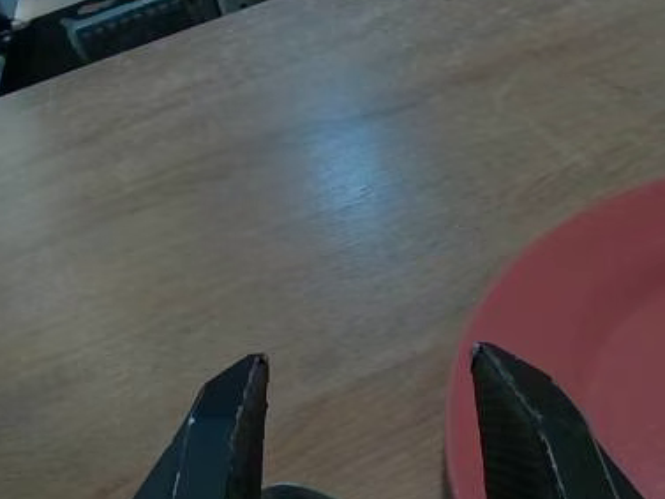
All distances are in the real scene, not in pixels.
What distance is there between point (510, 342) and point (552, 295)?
2.5 centimetres

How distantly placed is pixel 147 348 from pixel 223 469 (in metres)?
0.219

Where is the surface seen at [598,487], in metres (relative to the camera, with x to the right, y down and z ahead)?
(0.028, 0.025, 0.076)

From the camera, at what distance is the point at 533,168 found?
1.057 feet

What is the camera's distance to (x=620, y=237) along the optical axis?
25.1 cm

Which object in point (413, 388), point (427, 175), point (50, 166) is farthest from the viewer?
point (50, 166)

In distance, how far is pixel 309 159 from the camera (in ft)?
1.234

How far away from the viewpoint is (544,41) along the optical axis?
1.375 ft

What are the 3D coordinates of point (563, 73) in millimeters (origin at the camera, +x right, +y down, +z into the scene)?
(118, -90, 384)

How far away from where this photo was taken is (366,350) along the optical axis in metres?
0.256

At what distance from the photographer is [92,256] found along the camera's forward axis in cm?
35.5

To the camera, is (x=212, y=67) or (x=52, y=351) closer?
(x=52, y=351)

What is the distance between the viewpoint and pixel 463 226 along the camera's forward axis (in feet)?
0.985

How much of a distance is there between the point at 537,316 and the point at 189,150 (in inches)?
9.87

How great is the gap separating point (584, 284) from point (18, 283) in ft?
0.856

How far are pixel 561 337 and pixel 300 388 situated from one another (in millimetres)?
87

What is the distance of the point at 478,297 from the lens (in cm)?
26.4

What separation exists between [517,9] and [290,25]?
0.164 meters

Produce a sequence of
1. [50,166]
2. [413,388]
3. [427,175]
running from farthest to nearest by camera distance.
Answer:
[50,166]
[427,175]
[413,388]

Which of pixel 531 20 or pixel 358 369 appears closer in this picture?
pixel 358 369

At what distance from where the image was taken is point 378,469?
0.705 ft

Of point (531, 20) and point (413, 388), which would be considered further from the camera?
point (531, 20)

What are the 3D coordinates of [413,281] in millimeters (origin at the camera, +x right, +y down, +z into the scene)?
(30, 13, 280)
